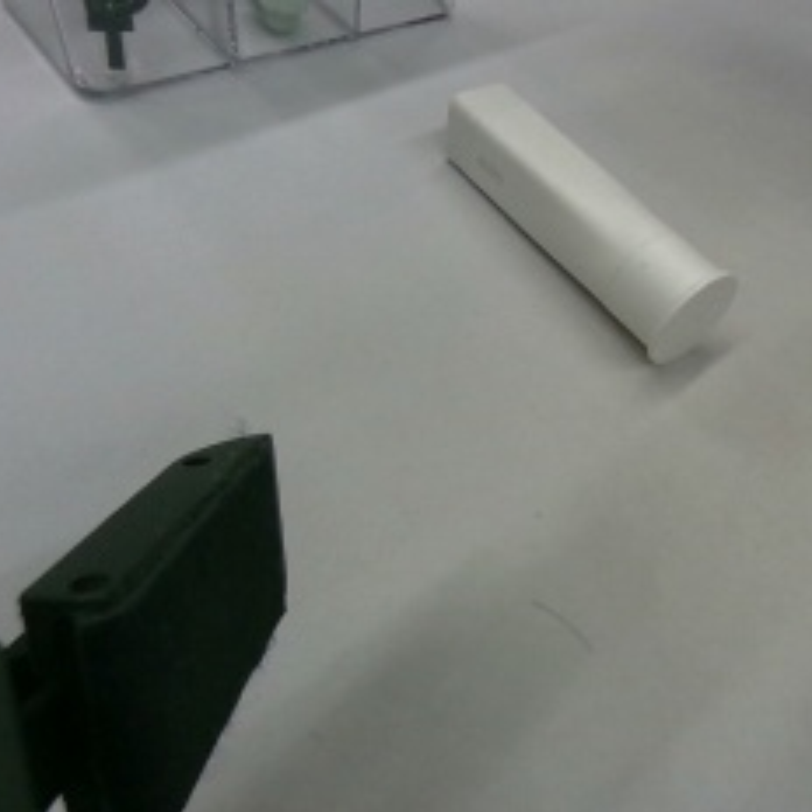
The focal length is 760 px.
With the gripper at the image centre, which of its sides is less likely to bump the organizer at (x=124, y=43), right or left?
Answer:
Right
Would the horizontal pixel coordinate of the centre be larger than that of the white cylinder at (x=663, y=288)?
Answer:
No
